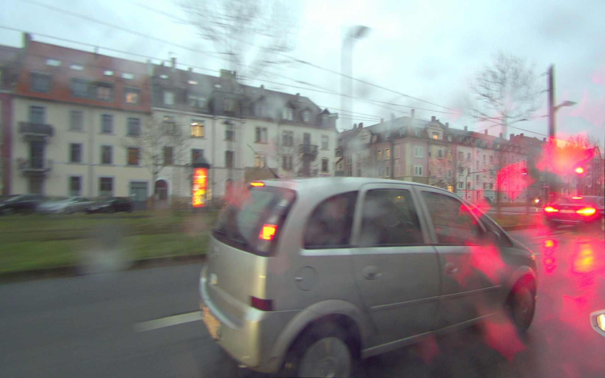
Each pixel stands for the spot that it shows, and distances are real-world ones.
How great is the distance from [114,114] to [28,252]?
32.8 metres

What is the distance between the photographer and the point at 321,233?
7.54ft

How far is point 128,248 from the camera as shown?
22.4 feet

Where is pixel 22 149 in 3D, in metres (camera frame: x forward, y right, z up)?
(30.16, -27.46, 3.94)

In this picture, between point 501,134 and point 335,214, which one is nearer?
point 335,214

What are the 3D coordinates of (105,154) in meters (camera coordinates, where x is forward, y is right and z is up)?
(33.86, -21.80, 3.86)

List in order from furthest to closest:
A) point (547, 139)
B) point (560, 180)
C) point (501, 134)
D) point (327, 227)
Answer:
point (560, 180), point (547, 139), point (501, 134), point (327, 227)

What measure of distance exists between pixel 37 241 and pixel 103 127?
35772 millimetres

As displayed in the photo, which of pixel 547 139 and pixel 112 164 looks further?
pixel 112 164

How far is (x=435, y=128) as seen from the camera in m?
63.0

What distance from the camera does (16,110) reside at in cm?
2999

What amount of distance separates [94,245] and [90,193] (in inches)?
1228

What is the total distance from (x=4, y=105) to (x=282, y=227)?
40.2 m

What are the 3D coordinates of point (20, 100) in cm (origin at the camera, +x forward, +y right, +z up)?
(3011, -2763, 846)

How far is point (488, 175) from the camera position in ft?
240

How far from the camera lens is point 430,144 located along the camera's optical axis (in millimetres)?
60690

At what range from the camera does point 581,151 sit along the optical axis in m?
47.8

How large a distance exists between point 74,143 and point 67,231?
26.9m

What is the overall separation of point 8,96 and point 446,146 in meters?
67.6

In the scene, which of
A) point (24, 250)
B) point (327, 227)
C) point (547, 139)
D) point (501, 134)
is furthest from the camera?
point (547, 139)

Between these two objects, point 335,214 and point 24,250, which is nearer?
point 335,214

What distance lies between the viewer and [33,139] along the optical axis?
100ft

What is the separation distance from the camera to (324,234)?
7.69 feet
